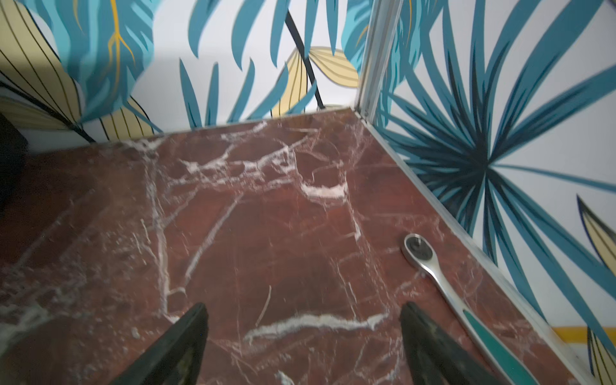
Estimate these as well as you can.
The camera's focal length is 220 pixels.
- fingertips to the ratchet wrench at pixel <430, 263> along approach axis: 10.4 cm
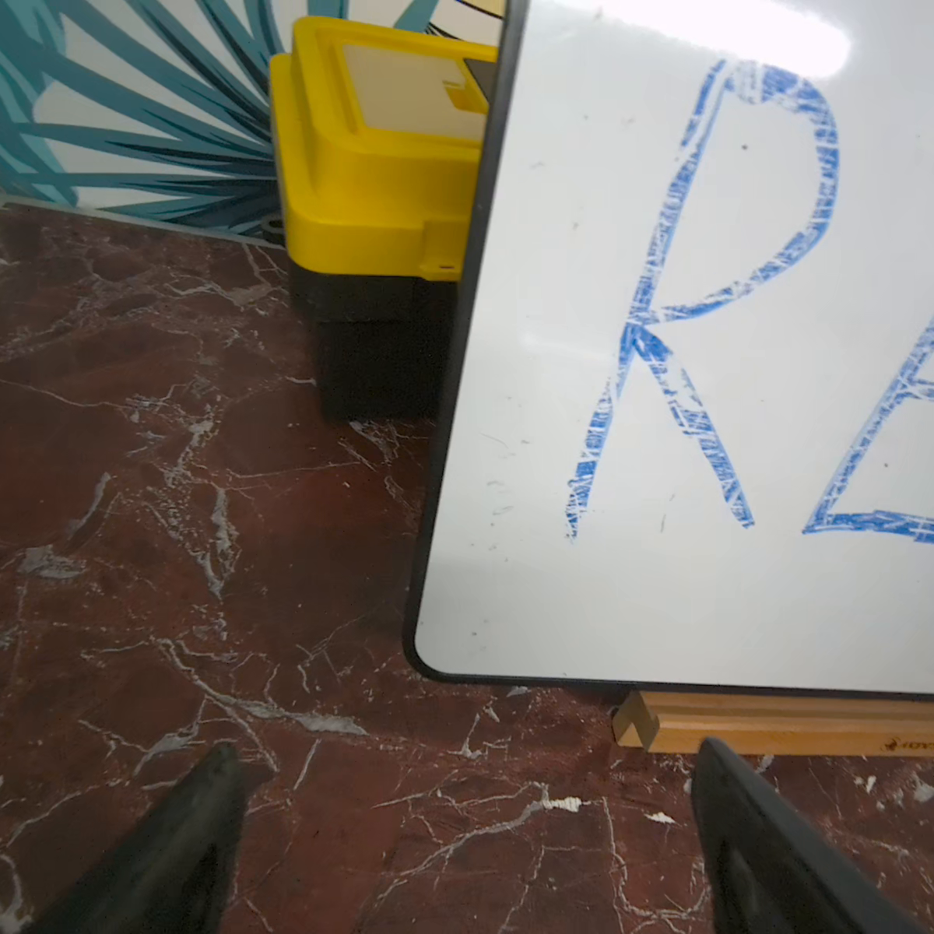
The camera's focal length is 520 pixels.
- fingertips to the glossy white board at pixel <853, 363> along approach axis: 12.7 cm
